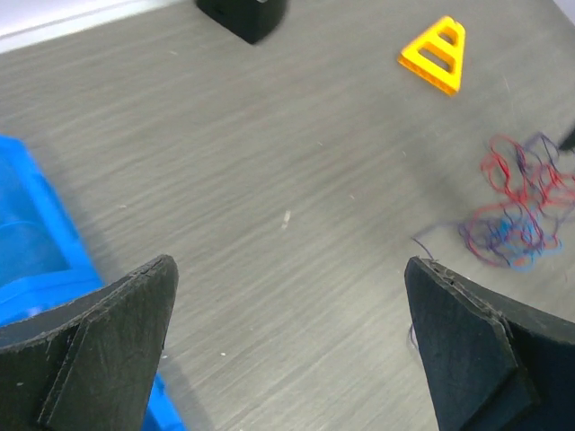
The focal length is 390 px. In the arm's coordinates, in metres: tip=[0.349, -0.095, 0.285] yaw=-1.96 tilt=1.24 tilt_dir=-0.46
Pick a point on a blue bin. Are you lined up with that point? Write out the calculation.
Blue bin: pixel (9, 268)
Where the gripper would land if lowered straight down: (244, 326)
Offset right in the image ≈ -0.226 m
Offset up in the image ≈ 0.049 m
Image right, in the arm's axes = (cos(yaw), sin(yaw)) = (cos(-1.96), sin(-1.96)) = (-0.379, -0.925)
Image up, in the arm's axes = (-sin(yaw), cos(yaw)) = (0.925, -0.379)
Move = offset right × image right + offset up × image up = -0.226 × (-0.379, -0.925) + 0.049 × (0.925, -0.379) = (0.131, 0.190) m
Target = tip + move = (0.349, -0.095) + (0.131, 0.190) = (0.480, 0.095) m
Length of the move = √(0.131² + 0.190²) = 0.231 m
Lined up (within 0.02 m)? 0.231 ≥ 0.02, so no
